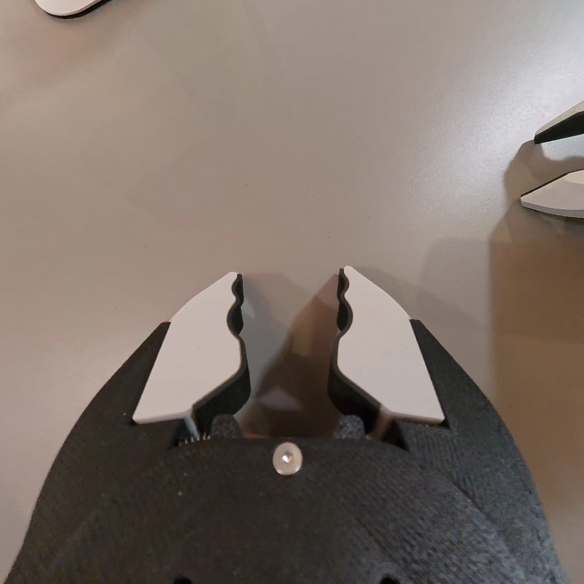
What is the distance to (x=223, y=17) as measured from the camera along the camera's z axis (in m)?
0.180

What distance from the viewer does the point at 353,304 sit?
100 millimetres

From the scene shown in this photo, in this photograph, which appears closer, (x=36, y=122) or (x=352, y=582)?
(x=352, y=582)

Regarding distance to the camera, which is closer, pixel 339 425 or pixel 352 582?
pixel 352 582

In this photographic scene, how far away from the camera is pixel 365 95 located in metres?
0.162

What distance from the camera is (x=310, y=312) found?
143mm

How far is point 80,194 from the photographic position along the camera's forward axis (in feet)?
0.541

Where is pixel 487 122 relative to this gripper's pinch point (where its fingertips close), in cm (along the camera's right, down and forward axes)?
(12.4, -9.7, 0.9)

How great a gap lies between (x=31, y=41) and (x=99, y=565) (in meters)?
0.326

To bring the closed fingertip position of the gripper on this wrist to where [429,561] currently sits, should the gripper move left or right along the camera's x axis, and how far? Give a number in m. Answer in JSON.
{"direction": "right", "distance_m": 0.022}

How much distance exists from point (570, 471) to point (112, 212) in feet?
0.969

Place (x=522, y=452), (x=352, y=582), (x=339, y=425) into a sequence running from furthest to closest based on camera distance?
(x=522, y=452), (x=339, y=425), (x=352, y=582)

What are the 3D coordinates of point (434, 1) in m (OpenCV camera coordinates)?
(0.099, -0.201, 0.170)

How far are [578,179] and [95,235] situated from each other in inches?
10.61

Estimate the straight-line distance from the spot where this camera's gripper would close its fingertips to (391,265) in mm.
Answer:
60

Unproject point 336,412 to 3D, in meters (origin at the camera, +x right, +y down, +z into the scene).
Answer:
(0.024, 0.066, 0.134)

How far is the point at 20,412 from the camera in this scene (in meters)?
0.144

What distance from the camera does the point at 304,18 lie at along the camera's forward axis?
17.5cm

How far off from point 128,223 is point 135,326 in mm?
67

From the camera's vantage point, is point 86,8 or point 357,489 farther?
point 86,8

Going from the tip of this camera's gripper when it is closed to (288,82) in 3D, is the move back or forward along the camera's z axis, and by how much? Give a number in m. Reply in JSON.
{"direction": "forward", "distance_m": 0.023}

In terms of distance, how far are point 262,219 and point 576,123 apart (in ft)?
0.580

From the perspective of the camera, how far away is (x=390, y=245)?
0.146 metres

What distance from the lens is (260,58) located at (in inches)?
6.77

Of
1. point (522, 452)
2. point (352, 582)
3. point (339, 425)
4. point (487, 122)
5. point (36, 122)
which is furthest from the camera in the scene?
point (36, 122)

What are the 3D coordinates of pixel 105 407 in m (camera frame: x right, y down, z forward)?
(-0.049, 0.030, 0.064)

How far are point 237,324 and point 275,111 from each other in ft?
0.487
